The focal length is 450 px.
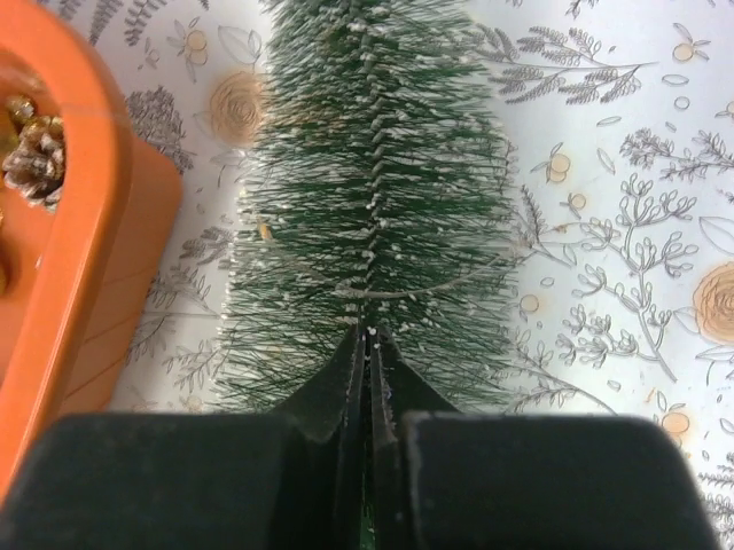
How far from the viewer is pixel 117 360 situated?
0.751 feet

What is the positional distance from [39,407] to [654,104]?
0.908 feet

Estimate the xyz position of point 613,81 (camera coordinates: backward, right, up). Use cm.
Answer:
(-21.1, 11.4, 9.4)

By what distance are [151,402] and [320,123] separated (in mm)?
183

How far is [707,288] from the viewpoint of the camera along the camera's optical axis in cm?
21.4

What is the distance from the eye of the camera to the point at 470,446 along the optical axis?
3.2 cm

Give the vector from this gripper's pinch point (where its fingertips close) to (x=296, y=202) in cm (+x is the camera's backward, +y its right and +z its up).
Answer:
(-2.6, -2.7, 5.0)

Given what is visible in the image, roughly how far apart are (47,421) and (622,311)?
9.57 inches

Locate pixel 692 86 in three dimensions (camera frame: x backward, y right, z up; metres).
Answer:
(-0.207, 0.150, 0.090)

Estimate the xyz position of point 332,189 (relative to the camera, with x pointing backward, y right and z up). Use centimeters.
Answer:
(-17.4, -1.5, 3.5)

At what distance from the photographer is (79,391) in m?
0.194

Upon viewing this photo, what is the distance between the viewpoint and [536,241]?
221 millimetres

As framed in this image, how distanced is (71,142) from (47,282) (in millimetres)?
42

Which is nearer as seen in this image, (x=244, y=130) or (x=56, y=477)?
(x=56, y=477)

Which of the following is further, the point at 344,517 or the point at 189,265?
the point at 189,265

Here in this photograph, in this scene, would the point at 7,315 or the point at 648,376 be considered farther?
the point at 7,315

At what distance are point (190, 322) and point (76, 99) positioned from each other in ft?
0.458

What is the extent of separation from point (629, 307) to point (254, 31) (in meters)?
0.234

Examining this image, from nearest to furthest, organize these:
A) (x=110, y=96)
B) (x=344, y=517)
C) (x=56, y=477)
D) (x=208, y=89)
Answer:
(x=56, y=477)
(x=344, y=517)
(x=110, y=96)
(x=208, y=89)

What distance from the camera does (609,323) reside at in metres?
0.221

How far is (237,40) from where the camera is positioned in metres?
0.228

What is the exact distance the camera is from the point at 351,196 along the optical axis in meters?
0.174

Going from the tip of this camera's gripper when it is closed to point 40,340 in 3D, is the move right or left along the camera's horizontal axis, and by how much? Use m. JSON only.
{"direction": "left", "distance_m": 0.100}

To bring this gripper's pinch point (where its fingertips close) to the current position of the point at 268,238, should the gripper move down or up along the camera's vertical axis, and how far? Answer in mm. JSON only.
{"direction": "up", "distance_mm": 35}

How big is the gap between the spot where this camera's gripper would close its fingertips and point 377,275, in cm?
3.4

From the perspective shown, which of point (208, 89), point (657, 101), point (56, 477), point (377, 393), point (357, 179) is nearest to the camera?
point (56, 477)

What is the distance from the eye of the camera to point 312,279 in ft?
0.570
